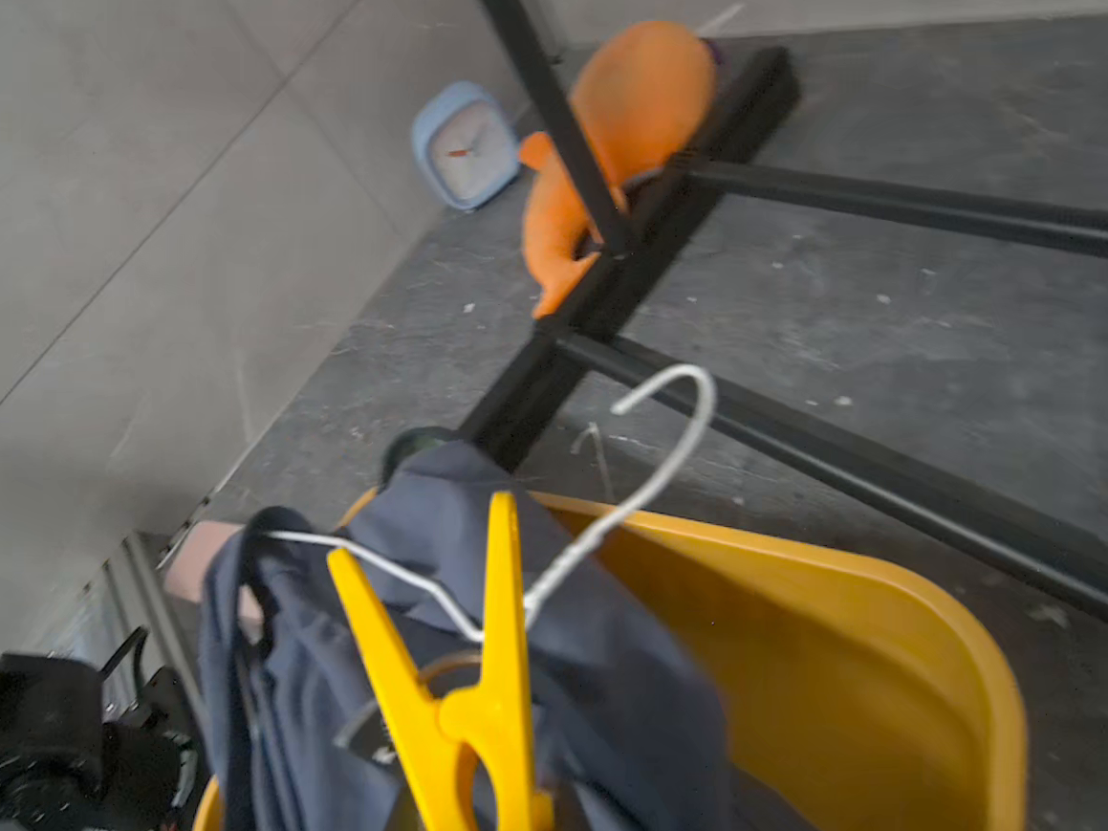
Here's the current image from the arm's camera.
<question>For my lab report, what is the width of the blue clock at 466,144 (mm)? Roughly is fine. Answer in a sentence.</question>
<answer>In reality, the blue clock at 466,144 is 93 millimeters wide.</answer>
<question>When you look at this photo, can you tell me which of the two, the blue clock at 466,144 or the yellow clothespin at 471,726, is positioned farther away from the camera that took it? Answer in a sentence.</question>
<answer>Ranking the blue clock at 466,144 and the yellow clothespin at 471,726 by depth, the farther comes out as the blue clock.</answer>
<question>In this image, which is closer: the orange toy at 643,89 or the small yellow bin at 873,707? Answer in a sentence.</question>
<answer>Of the orange toy at 643,89 and the small yellow bin at 873,707, the camera is closer to the small yellow bin.</answer>
